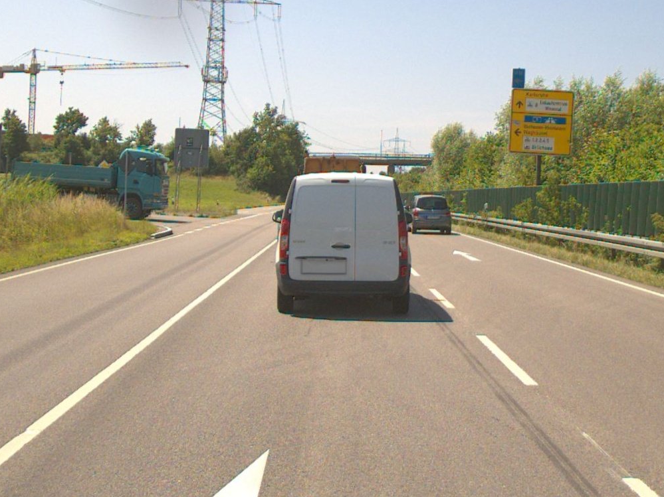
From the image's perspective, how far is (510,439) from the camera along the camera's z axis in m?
6.96

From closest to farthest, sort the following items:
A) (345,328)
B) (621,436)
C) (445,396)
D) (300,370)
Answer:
1. (621,436)
2. (445,396)
3. (300,370)
4. (345,328)

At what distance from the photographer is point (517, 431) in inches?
279

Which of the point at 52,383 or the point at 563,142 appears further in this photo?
the point at 563,142

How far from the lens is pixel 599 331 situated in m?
12.4

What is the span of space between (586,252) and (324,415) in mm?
21823

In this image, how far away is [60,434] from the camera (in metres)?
7.07

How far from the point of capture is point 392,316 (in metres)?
13.8

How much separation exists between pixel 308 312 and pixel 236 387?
210 inches

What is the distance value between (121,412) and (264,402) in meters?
1.05

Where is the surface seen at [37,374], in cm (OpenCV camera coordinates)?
(-248, 101, 918)

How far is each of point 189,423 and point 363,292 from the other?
20.5 feet

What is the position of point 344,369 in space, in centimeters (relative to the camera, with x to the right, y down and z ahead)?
(11, 102, 958)

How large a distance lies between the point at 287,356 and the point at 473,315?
4.23m

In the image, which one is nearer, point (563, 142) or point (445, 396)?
point (445, 396)

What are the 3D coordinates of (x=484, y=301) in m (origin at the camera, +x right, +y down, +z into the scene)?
(2.25, 0.75, 15.88)

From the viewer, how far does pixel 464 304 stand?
15.4m

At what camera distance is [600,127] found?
39711 mm

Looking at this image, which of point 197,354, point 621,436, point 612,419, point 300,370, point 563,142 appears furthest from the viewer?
point 563,142

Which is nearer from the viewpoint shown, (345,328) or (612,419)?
(612,419)

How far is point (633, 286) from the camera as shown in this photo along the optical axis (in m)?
19.0

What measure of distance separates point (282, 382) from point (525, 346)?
10.8 feet

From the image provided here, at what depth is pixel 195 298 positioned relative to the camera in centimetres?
1598
